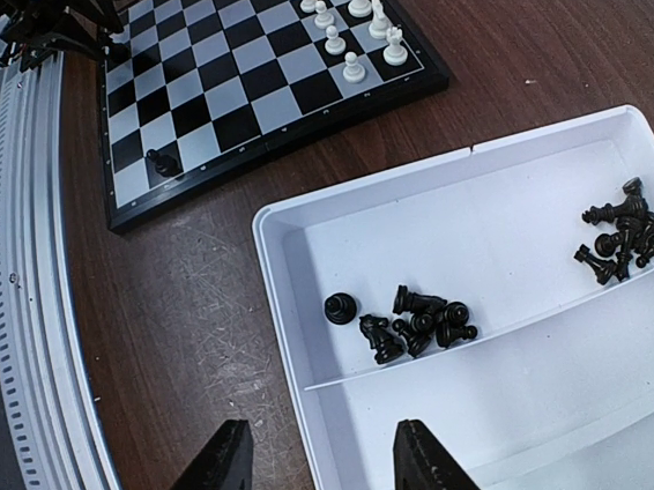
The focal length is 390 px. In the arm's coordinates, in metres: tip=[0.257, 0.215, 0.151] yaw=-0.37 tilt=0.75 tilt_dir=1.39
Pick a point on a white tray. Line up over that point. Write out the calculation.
White tray: pixel (556, 408)
Where the gripper would land: (363, 394)
Offset right in the picture ≈ 0.122 m
Offset up in the picture ≈ -0.020 m
Picture right, in the arm's axes = (cos(yaw), sin(yaw)) = (cos(-0.37), sin(-0.37)) = (0.932, -0.362)
Picture up, in the arm's axes = (-sin(yaw), cos(yaw)) = (0.362, 0.932)
Move = offset right × picture right + offset up × picture up = 0.122 × (0.932, -0.362) + (-0.020) × (0.362, 0.932) = (0.106, -0.063) m
Goal = tip + move = (0.257, 0.215) + (0.106, -0.063) = (0.363, 0.152) m
Distance to move = √(0.106² + (-0.063)²) = 0.123 m
Lined up before moving (within 0.02 m)? 0.123 ≥ 0.02, so no
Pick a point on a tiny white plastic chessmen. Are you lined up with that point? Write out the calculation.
Tiny white plastic chessmen: pixel (352, 72)
Where the gripper would land: (363, 394)
Offset right in the picture ≈ 0.007 m, ignoring height (the point only appears left of the landing spot because of the viewpoint)
Offset up in the picture ≈ 0.213 m
Picture right, in the arm's axes = (cos(yaw), sin(yaw)) = (cos(-0.37), sin(-0.37)) = (0.932, -0.362)
Picture up, in the arm's axes = (-sin(yaw), cos(yaw)) = (0.362, 0.932)
Move = offset right × picture right + offset up × picture up = 0.007 × (0.932, -0.362) + 0.213 × (0.362, 0.932) = (0.084, 0.196) m
Goal = tip + move = (0.257, 0.215) + (0.084, 0.196) = (0.341, 0.411) m
Distance to move = √(0.084² + 0.196²) = 0.213 m
Lined up (within 0.02 m)? 0.213 ≥ 0.02, so no
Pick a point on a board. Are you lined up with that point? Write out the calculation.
Board: pixel (230, 81)
Where the gripper would land: (363, 394)
Offset right in the picture ≈ -0.091 m
Offset up in the picture ≈ 0.230 m
Picture right, in the arm's axes = (cos(yaw), sin(yaw)) = (cos(-0.37), sin(-0.37)) = (0.932, -0.362)
Picture up, in the arm's axes = (-sin(yaw), cos(yaw)) = (0.362, 0.932)
Move = offset right × picture right + offset up × picture up = -0.091 × (0.932, -0.362) + 0.230 × (0.362, 0.932) = (-0.002, 0.247) m
Goal = tip + move = (0.257, 0.215) + (-0.002, 0.247) = (0.255, 0.462) m
Distance to move = √((-0.002)² + 0.247²) = 0.247 m
Lined up (within 0.02 m)? 0.247 ≥ 0.02, so no
